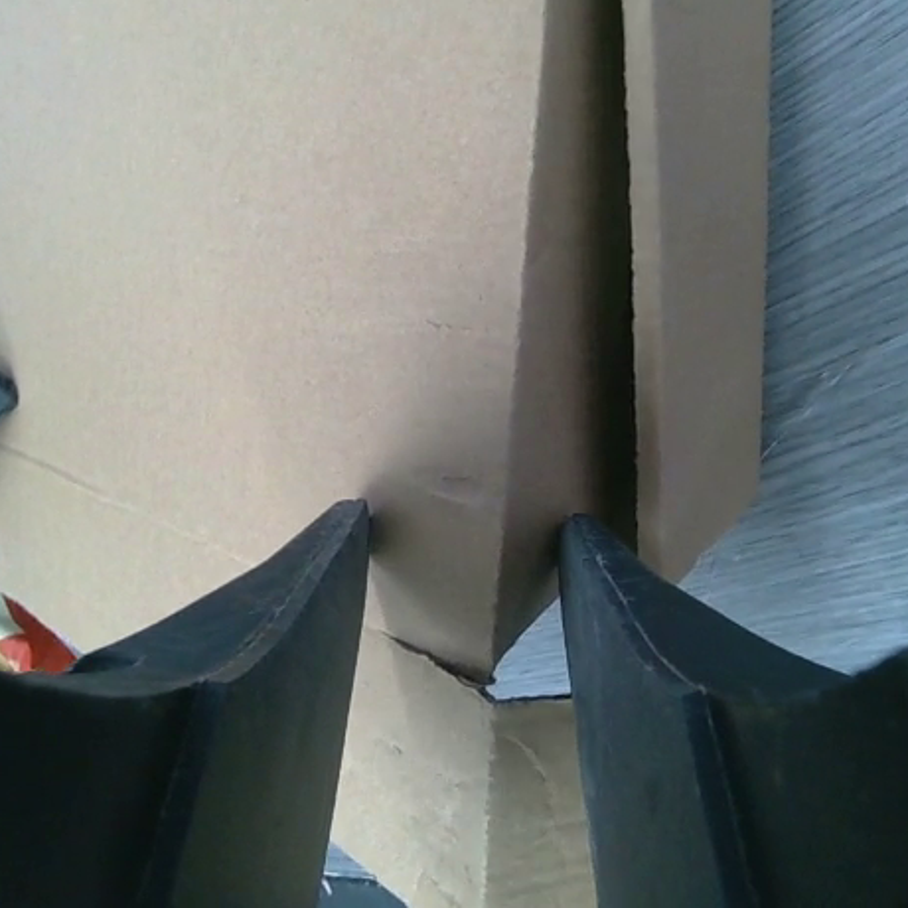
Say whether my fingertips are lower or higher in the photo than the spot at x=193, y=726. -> The fingertips are higher in the photo.
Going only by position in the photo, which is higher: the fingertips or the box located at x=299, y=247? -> The box located at x=299, y=247 is higher in the photo.
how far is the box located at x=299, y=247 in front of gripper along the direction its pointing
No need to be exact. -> 5 cm in the pointing direction.
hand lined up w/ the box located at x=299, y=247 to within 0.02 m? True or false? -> false
